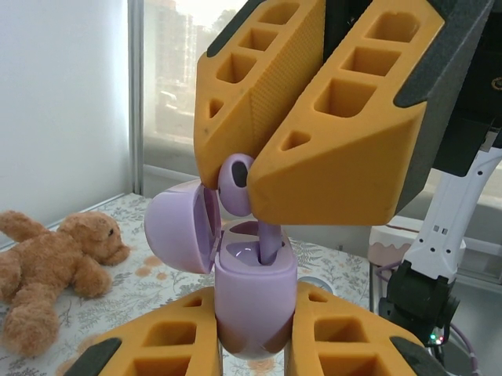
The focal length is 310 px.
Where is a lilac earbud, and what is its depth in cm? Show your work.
Pixel: (232, 179)
Edge pixels: (233, 214), (237, 153)
Apparent size = sqrt((237 - 233)^2 + (214 - 153)^2) = 61 px
True size ≈ 1.5 cm
Distance = focal length * true size / apparent size = 310 * 1.5 / 61 = 7.6 cm
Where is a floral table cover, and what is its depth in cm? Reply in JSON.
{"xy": [145, 283], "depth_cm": 56.9}
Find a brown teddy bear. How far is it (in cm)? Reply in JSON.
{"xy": [49, 262], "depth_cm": 49.0}
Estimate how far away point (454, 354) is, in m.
0.49
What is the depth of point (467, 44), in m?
0.07
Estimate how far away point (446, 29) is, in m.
0.07
